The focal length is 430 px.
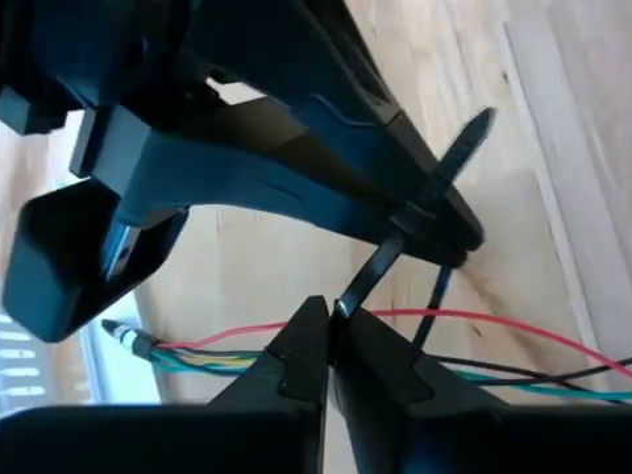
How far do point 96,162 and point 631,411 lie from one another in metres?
0.116

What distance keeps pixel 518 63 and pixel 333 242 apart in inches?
5.53

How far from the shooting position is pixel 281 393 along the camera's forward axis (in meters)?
0.060

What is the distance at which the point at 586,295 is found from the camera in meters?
0.198

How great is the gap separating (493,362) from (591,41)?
6.79 inches

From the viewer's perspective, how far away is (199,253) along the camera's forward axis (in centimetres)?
27.9

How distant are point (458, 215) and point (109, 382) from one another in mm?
262

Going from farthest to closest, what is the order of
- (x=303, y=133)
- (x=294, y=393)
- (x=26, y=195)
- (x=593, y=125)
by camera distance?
(x=26, y=195)
(x=593, y=125)
(x=303, y=133)
(x=294, y=393)

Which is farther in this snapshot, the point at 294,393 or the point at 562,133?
the point at 562,133

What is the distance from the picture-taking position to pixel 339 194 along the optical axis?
0.355 feet

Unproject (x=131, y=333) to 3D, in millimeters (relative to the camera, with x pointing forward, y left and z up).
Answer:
(277, 124, -65)

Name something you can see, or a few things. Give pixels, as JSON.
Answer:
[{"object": "thin black zip tie strap", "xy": [374, 269]}]

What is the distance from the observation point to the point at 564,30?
23.4 cm

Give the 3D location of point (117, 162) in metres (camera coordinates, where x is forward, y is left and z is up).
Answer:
(0.107, 0.051, 0.019)

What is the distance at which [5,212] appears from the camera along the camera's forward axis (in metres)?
0.366

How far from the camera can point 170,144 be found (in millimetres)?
103

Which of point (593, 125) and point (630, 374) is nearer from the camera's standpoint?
point (630, 374)

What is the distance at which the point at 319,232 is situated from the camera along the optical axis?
252 mm
